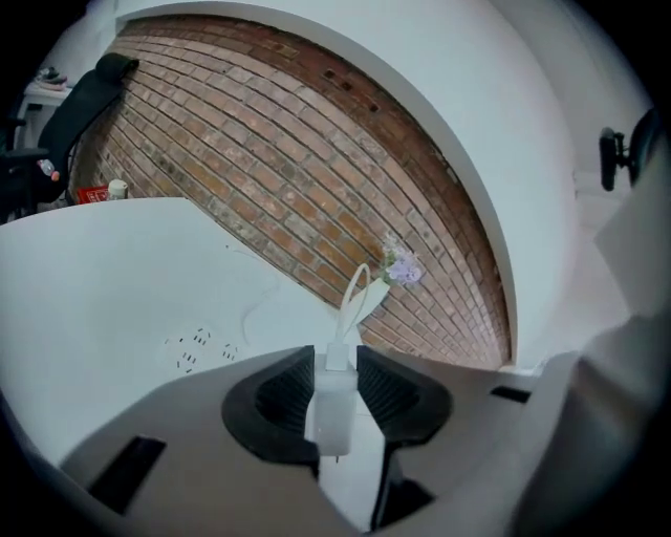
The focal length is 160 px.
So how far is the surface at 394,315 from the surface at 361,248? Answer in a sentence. A straight line from the surface at 394,315 to the surface at 361,248 would be 35.5 cm long.
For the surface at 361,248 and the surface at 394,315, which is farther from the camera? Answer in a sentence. Of the surface at 361,248 and the surface at 394,315, the camera is farther from the surface at 394,315.
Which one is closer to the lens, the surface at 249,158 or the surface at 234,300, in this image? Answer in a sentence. The surface at 249,158 and the surface at 234,300 differ in depth, and the closer of them is the surface at 234,300.
